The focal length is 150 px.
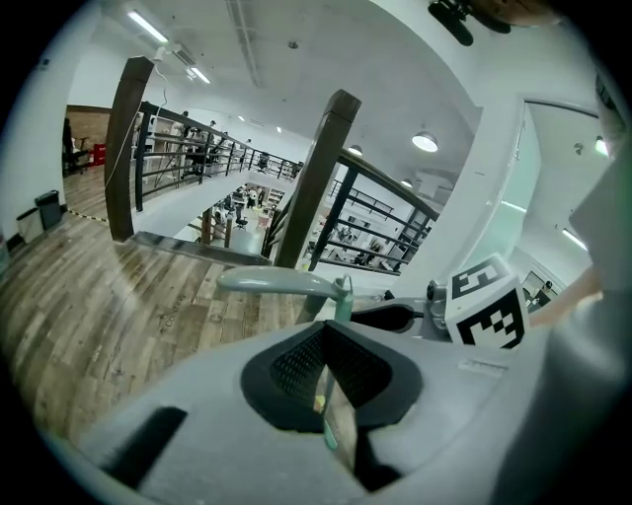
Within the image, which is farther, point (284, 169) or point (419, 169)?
point (284, 169)

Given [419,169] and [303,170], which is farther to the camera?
[419,169]

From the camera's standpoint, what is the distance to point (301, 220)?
90.8cm

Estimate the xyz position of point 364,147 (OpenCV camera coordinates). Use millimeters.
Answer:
(1612, -3732, 4751)

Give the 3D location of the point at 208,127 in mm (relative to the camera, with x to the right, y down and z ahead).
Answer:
(-1589, -1722, 1459)

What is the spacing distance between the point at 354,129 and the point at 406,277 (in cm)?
532.2

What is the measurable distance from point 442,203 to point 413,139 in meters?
3.607

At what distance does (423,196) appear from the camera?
17.066ft

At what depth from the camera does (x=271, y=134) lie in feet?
16.536

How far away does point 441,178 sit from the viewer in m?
4.347

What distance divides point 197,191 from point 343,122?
218.6 cm

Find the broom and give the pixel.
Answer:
(280, 285)

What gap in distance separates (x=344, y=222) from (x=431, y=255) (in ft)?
2.673

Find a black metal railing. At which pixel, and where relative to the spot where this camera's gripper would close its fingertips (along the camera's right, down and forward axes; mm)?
(197, 148), offset (-2111, -1762, 1695)

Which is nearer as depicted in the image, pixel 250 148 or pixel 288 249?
pixel 288 249

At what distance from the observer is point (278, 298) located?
0.960 meters

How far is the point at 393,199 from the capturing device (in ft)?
20.184

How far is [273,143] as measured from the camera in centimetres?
526.3

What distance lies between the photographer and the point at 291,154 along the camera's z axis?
5.646 m
